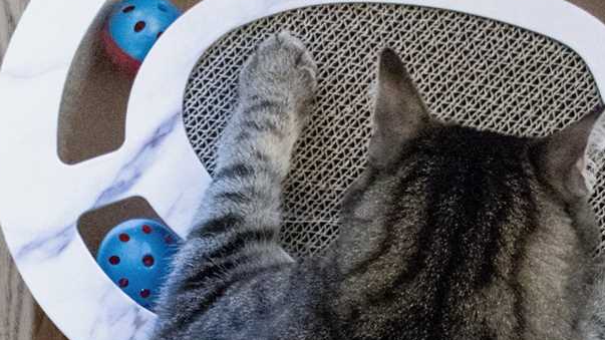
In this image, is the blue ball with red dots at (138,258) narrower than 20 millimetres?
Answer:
no
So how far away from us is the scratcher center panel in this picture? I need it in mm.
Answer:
756 millimetres
